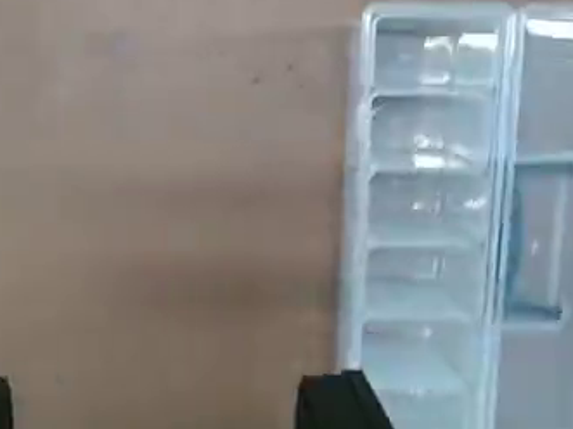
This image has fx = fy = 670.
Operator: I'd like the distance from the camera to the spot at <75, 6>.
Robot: Its depth is about 54.5 centimeters.
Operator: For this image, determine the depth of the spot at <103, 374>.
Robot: The spot at <103, 374> sits about 61.0 centimeters away.
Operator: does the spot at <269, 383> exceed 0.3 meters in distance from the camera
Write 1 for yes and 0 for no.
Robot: 1
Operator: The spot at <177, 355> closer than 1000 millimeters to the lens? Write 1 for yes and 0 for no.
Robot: 1
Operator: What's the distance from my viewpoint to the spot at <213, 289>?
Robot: Close to 60.4 centimeters.
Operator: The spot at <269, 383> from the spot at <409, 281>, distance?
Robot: Looks like 15.8 centimeters.
